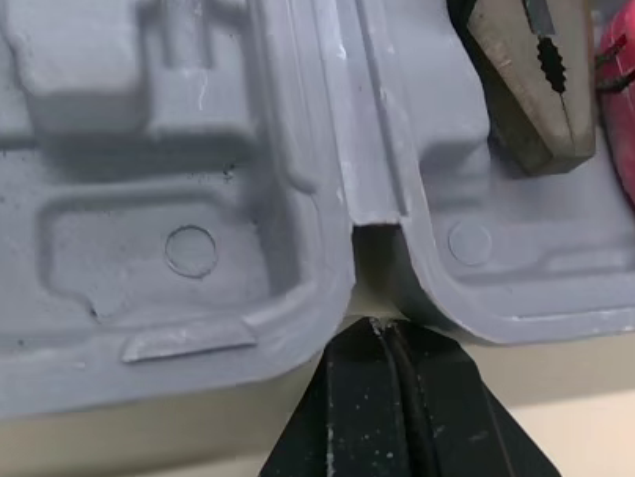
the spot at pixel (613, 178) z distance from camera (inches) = 4.6
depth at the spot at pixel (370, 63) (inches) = 3.7
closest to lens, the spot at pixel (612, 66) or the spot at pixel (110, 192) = spot at pixel (110, 192)
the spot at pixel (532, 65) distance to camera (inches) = 4.1
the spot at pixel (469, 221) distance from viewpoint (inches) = 4.2
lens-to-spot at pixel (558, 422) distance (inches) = 4.1
